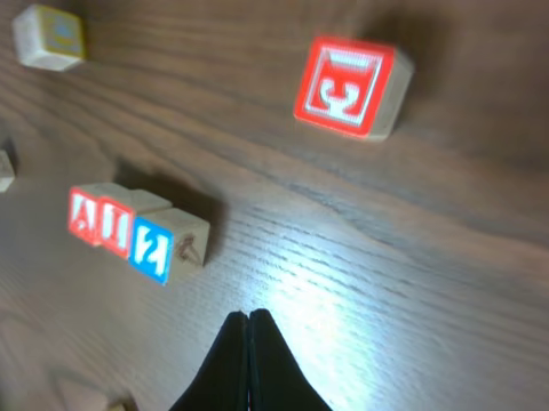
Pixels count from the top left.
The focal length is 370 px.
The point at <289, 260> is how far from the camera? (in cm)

Approximately 18.5 cm

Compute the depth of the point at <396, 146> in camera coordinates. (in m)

Approximately 0.153 m

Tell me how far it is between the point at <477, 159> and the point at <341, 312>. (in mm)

Approximately 86 mm

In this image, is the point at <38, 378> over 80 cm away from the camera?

No

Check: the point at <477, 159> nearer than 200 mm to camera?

Yes

